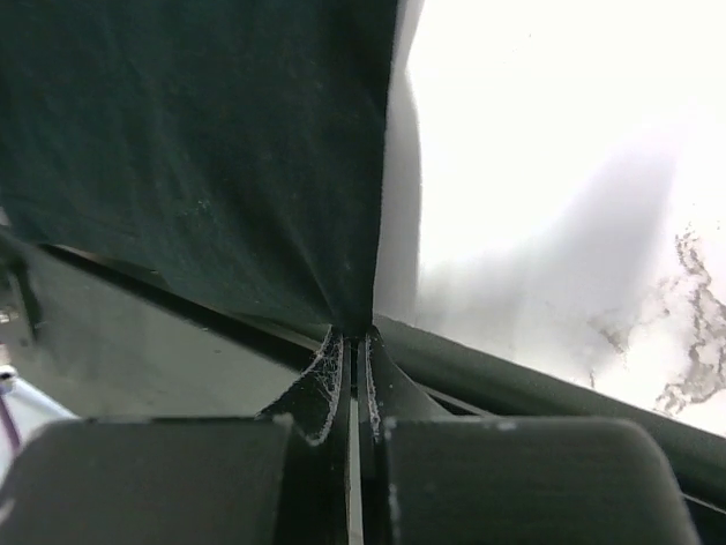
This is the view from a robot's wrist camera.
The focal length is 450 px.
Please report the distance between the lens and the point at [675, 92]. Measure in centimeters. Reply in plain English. The point at [675, 92] sits about 9.0 cm away.
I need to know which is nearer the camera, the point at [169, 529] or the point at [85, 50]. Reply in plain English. It looks like the point at [169, 529] is nearer.
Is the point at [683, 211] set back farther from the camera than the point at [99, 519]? Yes.
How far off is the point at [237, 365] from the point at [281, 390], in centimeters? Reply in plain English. About 2.4 cm, straight-line.
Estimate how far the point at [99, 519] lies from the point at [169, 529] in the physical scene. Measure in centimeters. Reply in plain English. ~0.5 cm
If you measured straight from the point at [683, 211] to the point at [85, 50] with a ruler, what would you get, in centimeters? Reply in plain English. Roughly 20.1 cm in a straight line.
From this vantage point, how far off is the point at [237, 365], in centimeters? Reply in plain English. The depth is 19.3 cm.
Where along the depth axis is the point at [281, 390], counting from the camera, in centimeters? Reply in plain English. Close to 18.4 cm.
